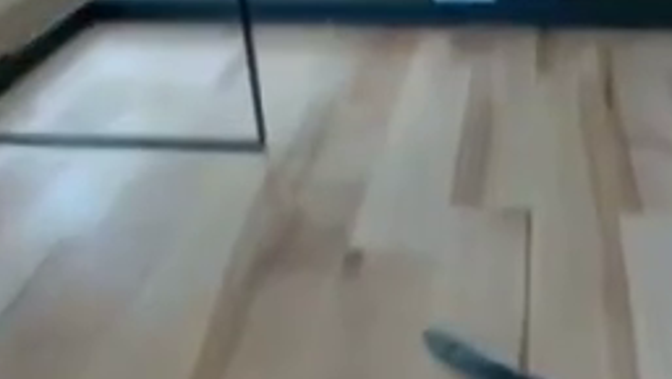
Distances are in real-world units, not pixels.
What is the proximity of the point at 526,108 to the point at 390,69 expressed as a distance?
114 mm

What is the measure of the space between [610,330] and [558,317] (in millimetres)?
23

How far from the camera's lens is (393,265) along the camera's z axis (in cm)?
39.4

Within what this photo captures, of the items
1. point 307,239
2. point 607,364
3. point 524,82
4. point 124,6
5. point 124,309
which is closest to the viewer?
point 607,364

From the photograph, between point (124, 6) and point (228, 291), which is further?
point (124, 6)

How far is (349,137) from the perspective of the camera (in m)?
0.520

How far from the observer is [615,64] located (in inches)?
23.38

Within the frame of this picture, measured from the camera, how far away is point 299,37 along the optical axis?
0.677 m

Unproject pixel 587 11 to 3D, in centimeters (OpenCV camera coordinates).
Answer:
(19.5, -13.7, 66.0)

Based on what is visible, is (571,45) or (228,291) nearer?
(228,291)

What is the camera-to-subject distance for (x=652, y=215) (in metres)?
0.415

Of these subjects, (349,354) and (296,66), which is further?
(296,66)

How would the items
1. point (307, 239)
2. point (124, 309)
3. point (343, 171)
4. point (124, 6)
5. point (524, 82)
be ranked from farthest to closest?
point (124, 6) > point (524, 82) > point (343, 171) > point (307, 239) > point (124, 309)

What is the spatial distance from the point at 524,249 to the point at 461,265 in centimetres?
3.3

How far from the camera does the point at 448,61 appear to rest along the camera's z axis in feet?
2.028

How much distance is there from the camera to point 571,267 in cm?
38.1

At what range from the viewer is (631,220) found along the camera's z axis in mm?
411

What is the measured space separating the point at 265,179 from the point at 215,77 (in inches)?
6.45

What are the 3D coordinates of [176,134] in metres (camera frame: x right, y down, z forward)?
(-0.095, -0.032, 0.540)

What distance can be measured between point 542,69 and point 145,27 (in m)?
0.325

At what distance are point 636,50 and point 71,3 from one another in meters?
0.432

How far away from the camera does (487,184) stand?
0.455 metres

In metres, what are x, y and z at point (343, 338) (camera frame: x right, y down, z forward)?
(0.004, 0.062, 0.349)
